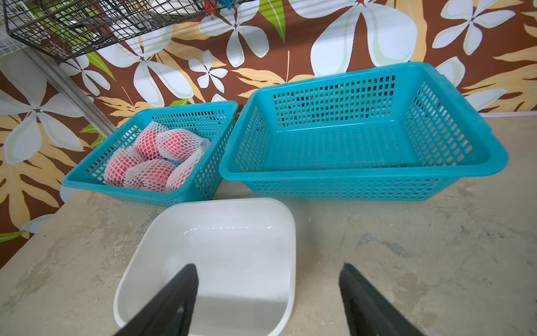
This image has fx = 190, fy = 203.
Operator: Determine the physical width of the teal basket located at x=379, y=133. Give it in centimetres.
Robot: Something like 24.3 cm.
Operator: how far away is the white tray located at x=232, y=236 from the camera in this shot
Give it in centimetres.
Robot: I'd say 33.4 cm.
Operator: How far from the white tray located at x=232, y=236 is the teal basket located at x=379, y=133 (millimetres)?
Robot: Just about 357 mm.
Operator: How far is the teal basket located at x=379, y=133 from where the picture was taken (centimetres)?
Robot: It's about 40.1 cm away.
